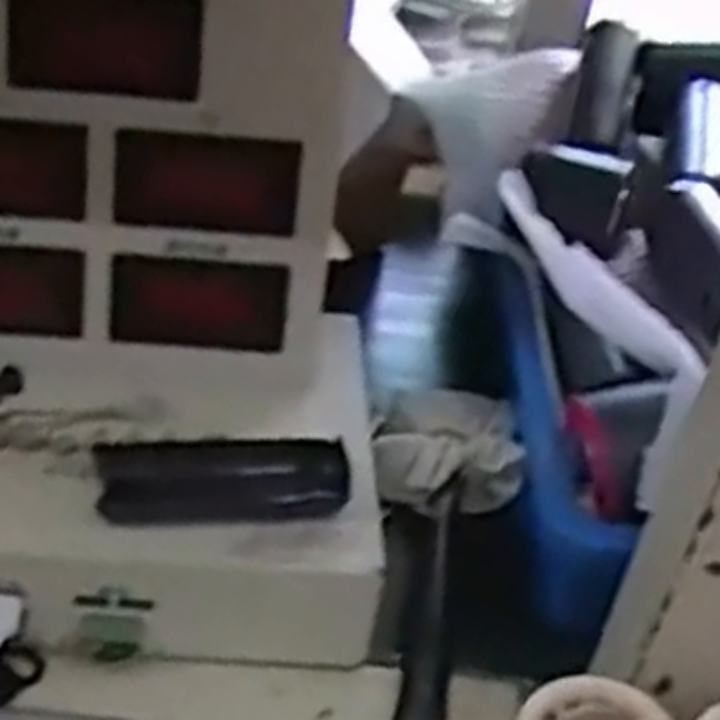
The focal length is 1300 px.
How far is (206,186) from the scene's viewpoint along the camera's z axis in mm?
557

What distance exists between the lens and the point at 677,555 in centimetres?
45.5

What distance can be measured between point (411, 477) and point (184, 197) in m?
0.177

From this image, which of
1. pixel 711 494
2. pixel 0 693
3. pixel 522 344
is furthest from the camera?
pixel 522 344

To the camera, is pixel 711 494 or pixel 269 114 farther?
pixel 269 114

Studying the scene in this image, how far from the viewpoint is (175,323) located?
1.870 feet

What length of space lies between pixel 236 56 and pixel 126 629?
9.31 inches

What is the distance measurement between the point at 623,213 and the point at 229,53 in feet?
0.739

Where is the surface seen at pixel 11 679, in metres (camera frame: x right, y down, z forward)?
(-0.138, 0.127, 0.504)

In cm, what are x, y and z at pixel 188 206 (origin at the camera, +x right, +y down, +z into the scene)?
(-7.5, -6.7, 56.2)

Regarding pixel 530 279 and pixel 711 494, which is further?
pixel 530 279

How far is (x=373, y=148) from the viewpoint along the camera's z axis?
756 mm

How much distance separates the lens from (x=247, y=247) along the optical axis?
566mm

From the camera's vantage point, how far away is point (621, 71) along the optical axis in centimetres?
71.8

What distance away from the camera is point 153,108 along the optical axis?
21.21 inches

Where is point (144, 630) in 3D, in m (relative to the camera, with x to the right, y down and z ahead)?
(-0.086, 0.108, 0.512)

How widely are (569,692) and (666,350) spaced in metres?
0.148

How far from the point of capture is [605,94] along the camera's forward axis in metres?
0.705

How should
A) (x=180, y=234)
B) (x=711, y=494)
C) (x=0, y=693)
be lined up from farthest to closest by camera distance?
(x=180, y=234) > (x=0, y=693) > (x=711, y=494)

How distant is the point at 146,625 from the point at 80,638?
0.028 m

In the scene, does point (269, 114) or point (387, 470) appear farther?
point (387, 470)

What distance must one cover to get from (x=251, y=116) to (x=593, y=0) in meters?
0.325

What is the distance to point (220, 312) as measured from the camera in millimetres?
575
